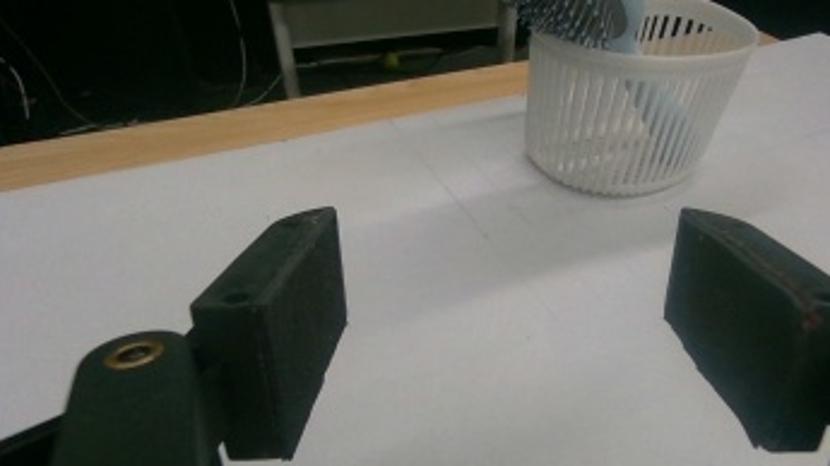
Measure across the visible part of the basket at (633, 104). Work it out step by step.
True span ≈ 11.8 cm
Edge pixels: (530, 87), (727, 97)
Span in pixels = √((727 − 530)² + (97 − 87)²) = 197 px
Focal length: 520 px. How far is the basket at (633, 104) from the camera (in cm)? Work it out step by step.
Distance from the camera = focal length × true span / span in pixels = 520 × 11.8 / 197 = 31.1 cm
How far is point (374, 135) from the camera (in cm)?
38.0
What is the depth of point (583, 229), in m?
0.318
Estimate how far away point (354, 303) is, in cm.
26.3
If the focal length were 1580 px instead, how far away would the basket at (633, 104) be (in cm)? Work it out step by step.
Distance from the camera = focal length × true span / span in pixels = 1580 × 11.8 / 197 = 94.6 cm
